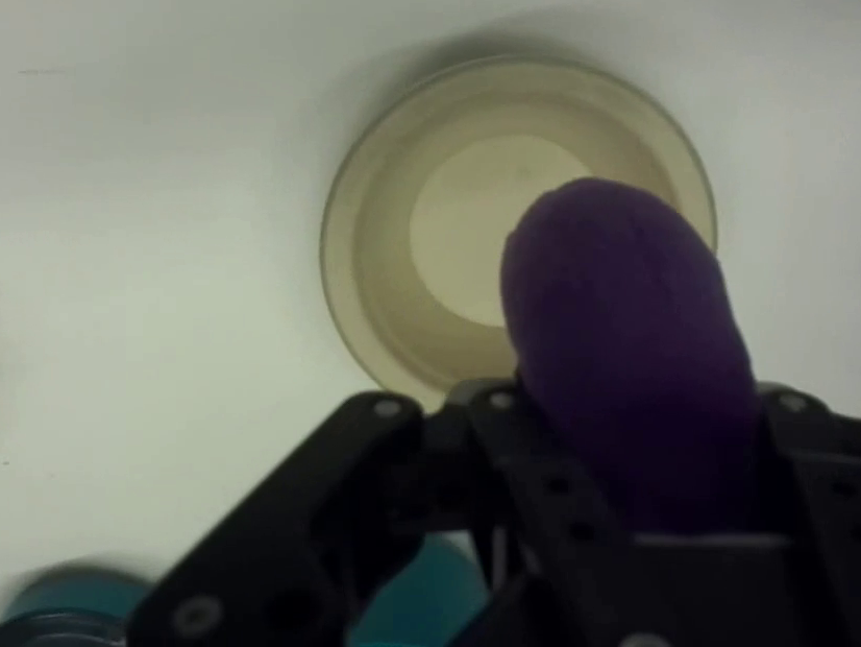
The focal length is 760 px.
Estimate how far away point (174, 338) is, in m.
0.353
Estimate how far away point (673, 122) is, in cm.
31.5
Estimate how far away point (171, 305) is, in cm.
34.7
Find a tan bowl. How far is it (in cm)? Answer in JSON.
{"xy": [514, 126], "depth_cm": 31.7}
